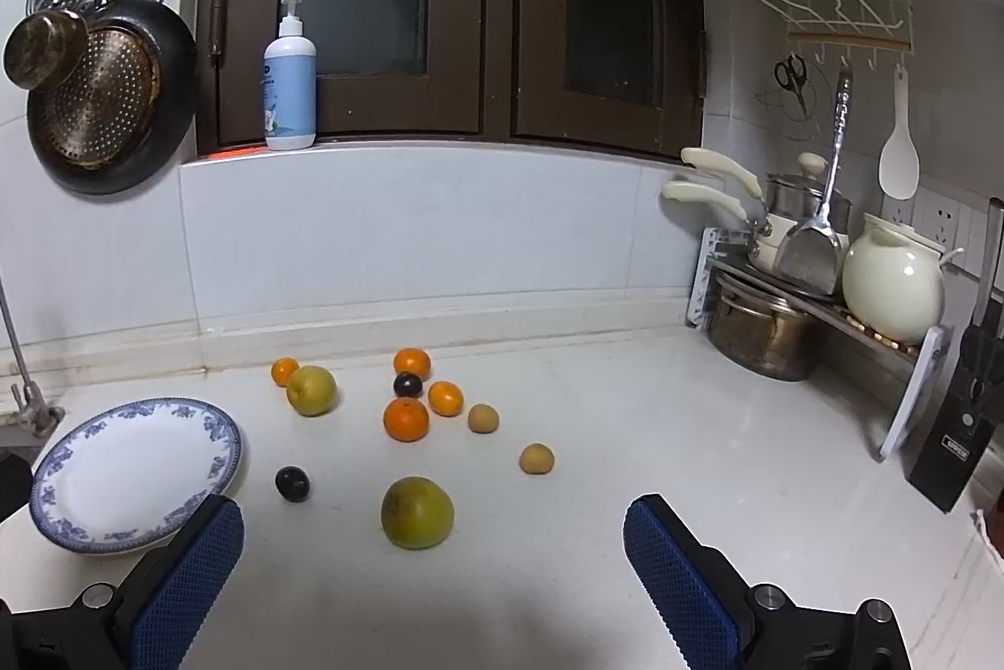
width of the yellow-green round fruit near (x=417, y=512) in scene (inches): 1.9
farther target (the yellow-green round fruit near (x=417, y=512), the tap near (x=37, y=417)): tap
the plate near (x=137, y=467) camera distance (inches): 13.8
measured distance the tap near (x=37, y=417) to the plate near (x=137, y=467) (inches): 8.0
